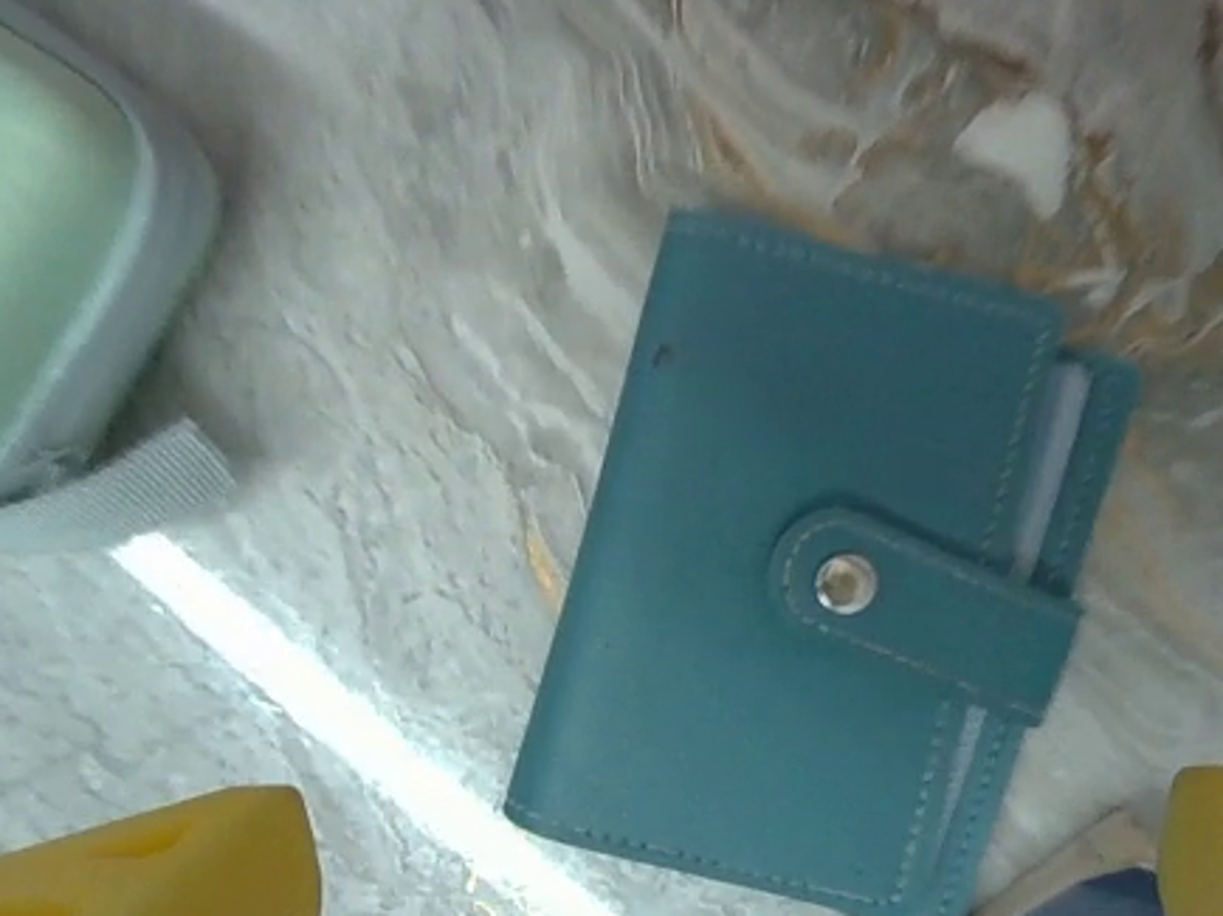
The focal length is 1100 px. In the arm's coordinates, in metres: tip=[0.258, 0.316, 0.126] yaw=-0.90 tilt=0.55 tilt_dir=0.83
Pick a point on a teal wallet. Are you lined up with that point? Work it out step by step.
Teal wallet: at (807, 610)
Where the gripper would land: (784, 681)
Error right in the picture ~ 0.004 m
Error up in the picture ~ 0.012 m
Picture right, in the arm's axes = (cos(yaw), sin(yaw)) = (cos(-0.90), sin(-0.90)) = (0.622, -0.783)
Picture up, in the arm's axes = (-sin(yaw), cos(yaw)) = (0.783, 0.622)
Move = error right * picture right + error up * picture up = 0.004 * (0.622, -0.783) + 0.012 * (0.783, 0.622) = (0.012, 0.004) m
Goal = tip + move = (0.258, 0.316) + (0.012, 0.004) = (0.270, 0.320) m
Length of the move = sqrt(0.012**2 + 0.004**2) = 0.013 m
Lined up (within 0.02 m)? 0.013 < 0.02, so yes
